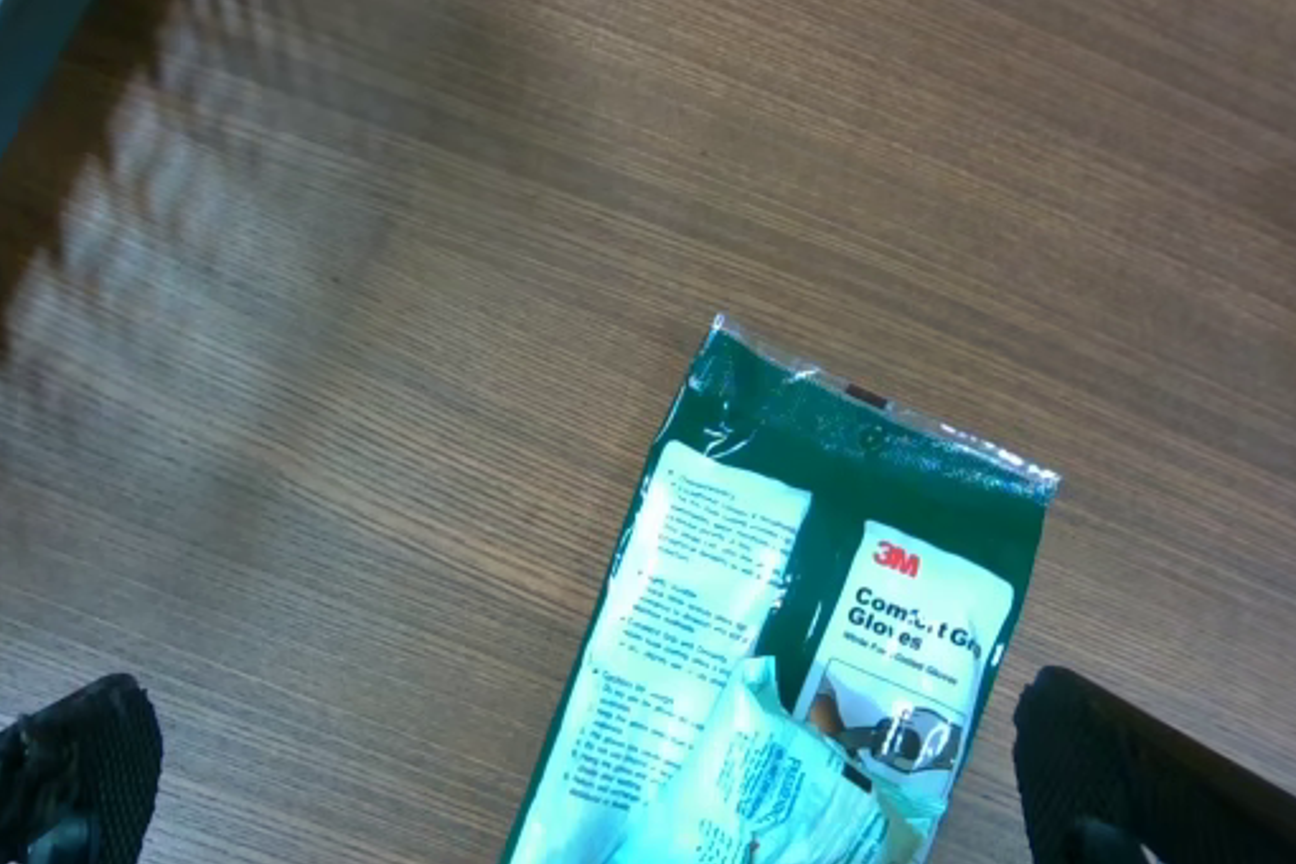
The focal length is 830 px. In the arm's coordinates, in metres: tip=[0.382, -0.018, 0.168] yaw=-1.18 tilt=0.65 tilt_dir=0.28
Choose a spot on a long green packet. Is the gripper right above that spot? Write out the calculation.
Long green packet: at (832, 529)
Where the gripper would land: (537, 635)
Offset right in the picture ≈ 0.095 m
Offset up in the picture ≈ 0.034 m
Picture right, in the arm's axes = (cos(yaw), sin(yaw)) = (cos(-1.18), sin(-1.18)) = (0.381, -0.925)
Picture up, in the arm's axes = (-sin(yaw), cos(yaw)) = (0.925, 0.381)
Move = offset right × picture right + offset up × picture up = 0.095 × (0.381, -0.925) + 0.034 × (0.925, 0.381) = (0.068, -0.075) m
Target = tip + move = (0.382, -0.018) + (0.068, -0.075) = (0.450, -0.093) m
Distance to move = √(0.068² + (-0.075)²) = 0.101 m
Lined up (within 0.02 m)? 0.101 ≥ 0.02, so no
